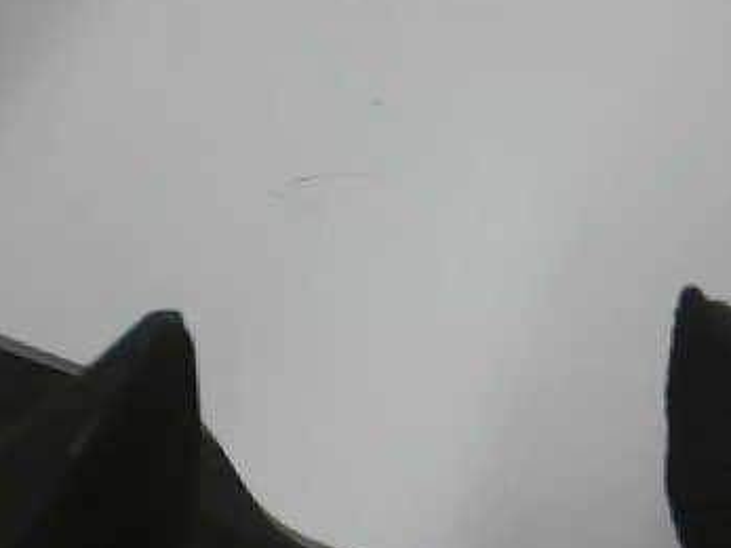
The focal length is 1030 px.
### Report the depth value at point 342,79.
41.7 cm

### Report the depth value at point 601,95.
40.3 cm

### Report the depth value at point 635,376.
34.7 cm

